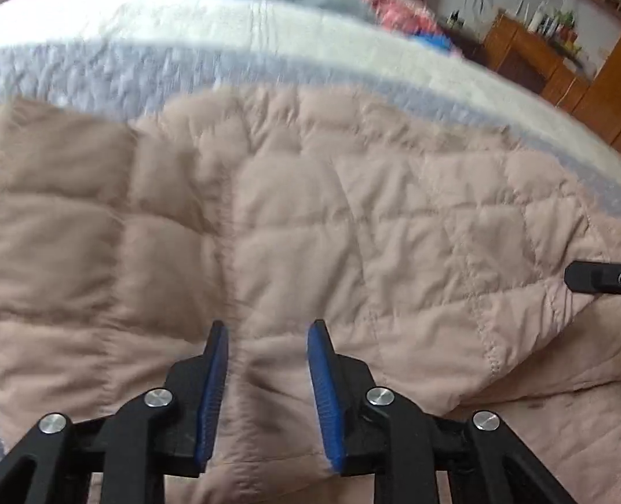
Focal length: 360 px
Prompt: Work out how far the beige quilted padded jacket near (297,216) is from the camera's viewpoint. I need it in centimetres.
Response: Looks like 16.9 cm.

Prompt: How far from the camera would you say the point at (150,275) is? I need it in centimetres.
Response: Depth: 12.6 cm.

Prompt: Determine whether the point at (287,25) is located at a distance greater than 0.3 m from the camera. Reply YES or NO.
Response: YES.

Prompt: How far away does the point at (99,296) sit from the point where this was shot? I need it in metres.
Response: About 0.112 m from the camera.

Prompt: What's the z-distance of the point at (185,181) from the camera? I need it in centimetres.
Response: Estimated at 16.1 cm.

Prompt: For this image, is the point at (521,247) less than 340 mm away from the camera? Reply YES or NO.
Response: YES.

